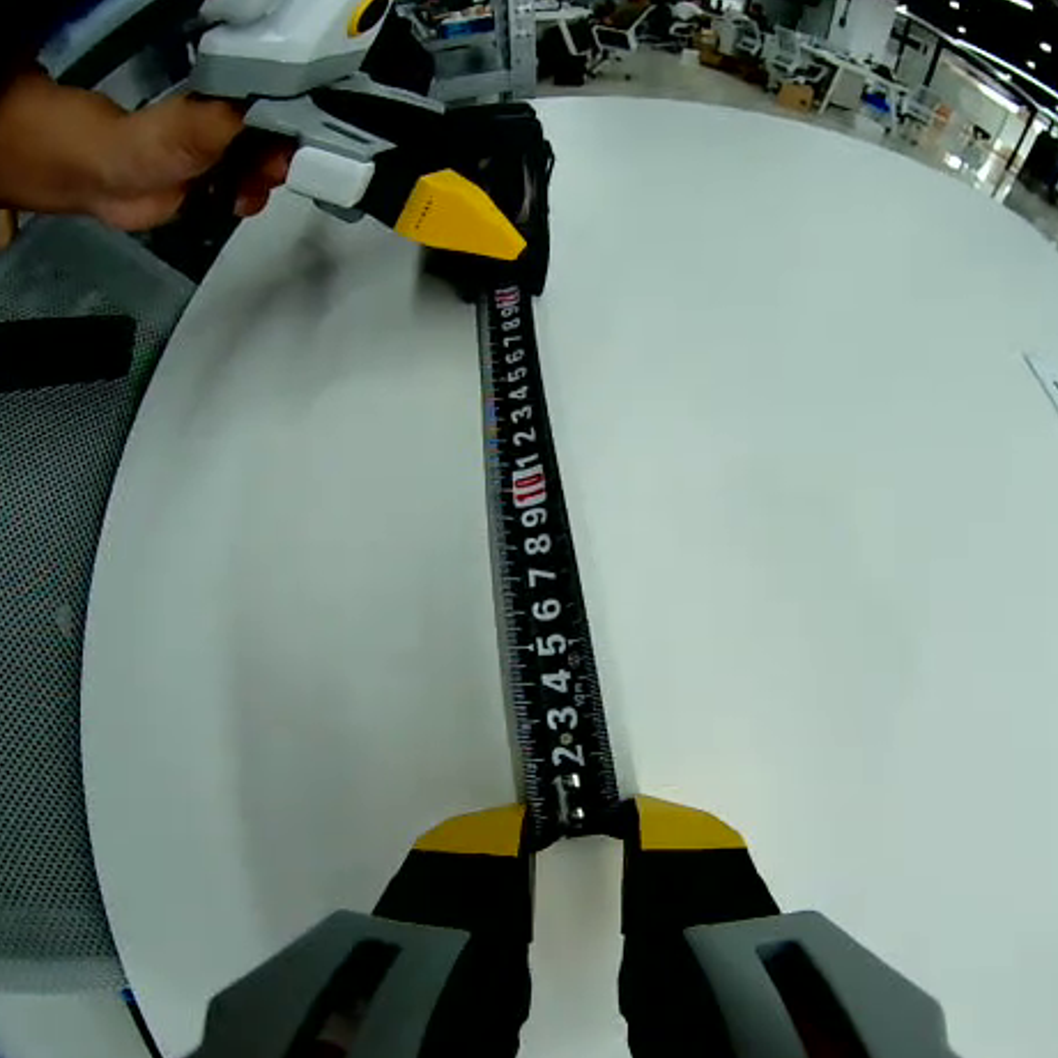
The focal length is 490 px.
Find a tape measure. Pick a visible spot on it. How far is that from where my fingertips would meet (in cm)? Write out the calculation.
Where the fingertips would meet: at (593, 784), depth ≈ 12.5 cm
Tape measure: at (555, 700), depth ≈ 11.5 cm
Forward = object depth − fingertip depth = 11.5 − 12.5 = -1.0 cm
Right of the fingertips ≈ -1.0 cm
Down from the fingertips ≈ -2.8 cm
Distance = √(forward² + right² + down²) = √((-1.0)² + (-1.0)² + (-2.8)²) = 3.1 cm
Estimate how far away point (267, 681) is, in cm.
13.5
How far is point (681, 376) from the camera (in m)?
0.177
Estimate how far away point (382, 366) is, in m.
0.181
